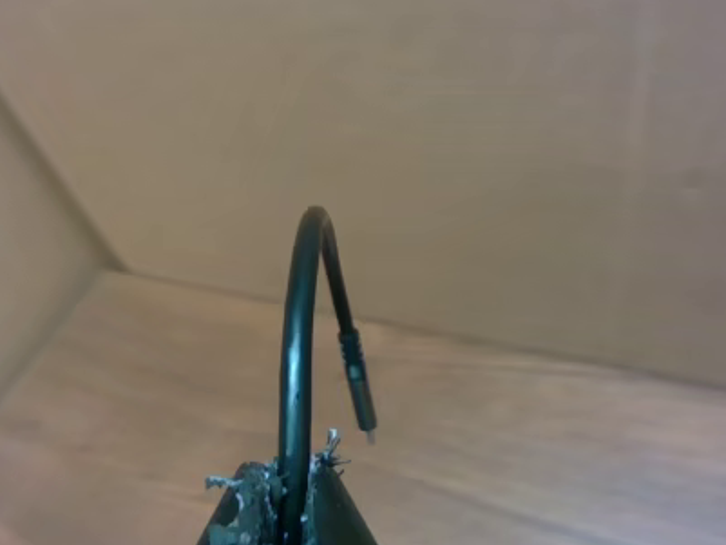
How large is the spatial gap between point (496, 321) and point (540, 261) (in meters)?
0.11

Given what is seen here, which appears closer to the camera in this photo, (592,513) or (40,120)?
(592,513)

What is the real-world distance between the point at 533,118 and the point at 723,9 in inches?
4.69

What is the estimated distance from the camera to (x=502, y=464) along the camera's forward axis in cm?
54.8

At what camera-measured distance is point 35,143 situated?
763 mm

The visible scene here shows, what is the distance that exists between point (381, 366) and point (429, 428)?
93 mm

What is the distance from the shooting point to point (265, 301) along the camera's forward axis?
0.77m

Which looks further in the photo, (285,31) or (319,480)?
(285,31)

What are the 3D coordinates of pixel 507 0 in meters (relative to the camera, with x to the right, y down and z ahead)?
(0.086, -0.163, 0.363)

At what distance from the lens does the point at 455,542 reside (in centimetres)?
51.2

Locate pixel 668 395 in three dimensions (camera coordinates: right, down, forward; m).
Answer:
(0.274, 0.111, 0.556)

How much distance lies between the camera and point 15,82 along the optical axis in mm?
625

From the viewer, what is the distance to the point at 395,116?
0.46 m

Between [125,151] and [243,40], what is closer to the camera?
[243,40]

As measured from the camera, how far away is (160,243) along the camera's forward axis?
77.1 centimetres

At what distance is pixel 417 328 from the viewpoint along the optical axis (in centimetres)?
67.6

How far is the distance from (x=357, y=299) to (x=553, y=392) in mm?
227
